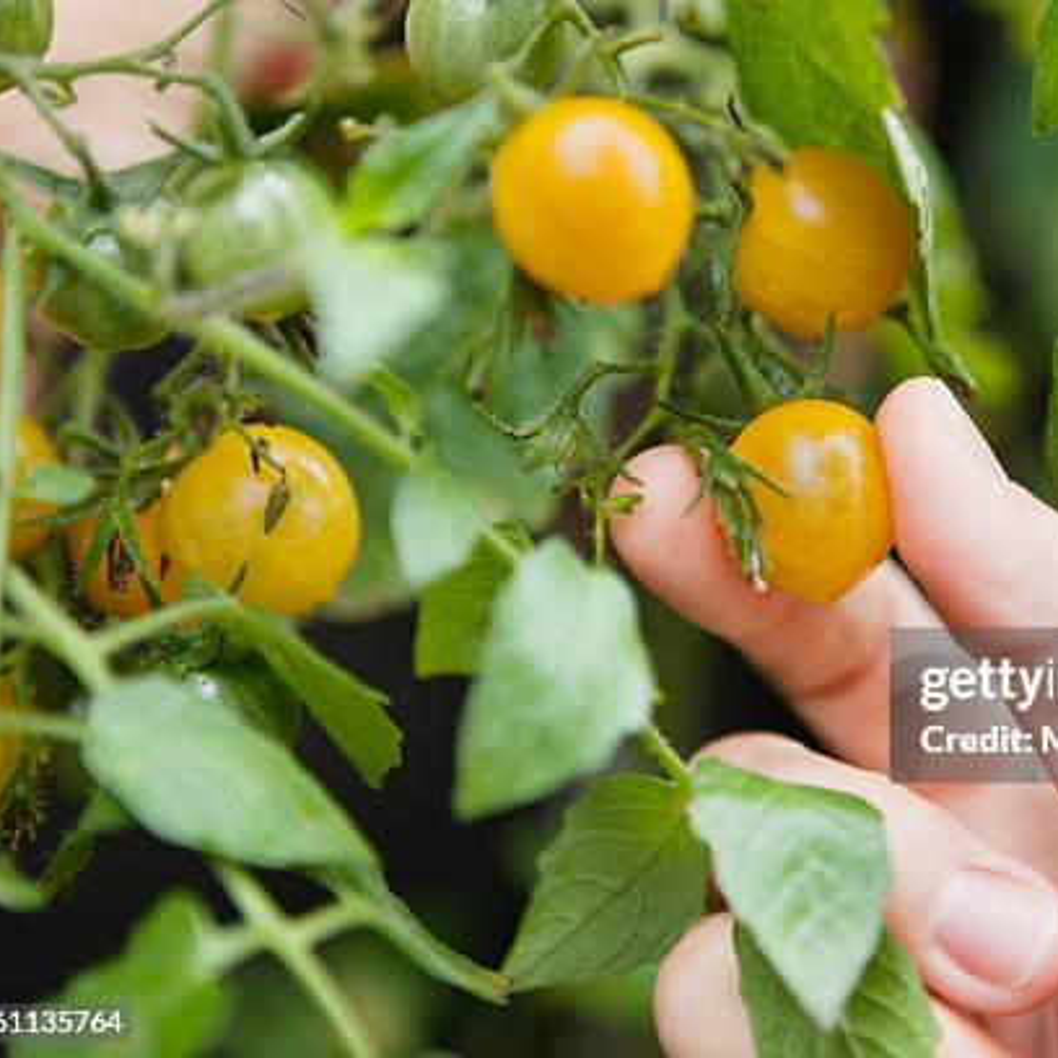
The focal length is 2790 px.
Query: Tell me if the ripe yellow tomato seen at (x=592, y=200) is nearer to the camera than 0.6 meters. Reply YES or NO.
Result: YES
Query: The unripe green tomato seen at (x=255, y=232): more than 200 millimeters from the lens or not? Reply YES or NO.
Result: YES
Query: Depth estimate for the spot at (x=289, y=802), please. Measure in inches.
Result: About 13.6 inches from the camera.
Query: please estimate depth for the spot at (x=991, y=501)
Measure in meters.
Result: The spot at (x=991, y=501) sits about 0.454 meters away.
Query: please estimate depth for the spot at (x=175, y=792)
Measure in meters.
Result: Its depth is about 0.341 meters.
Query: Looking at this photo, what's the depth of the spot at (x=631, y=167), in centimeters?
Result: About 35.4 centimeters from the camera.
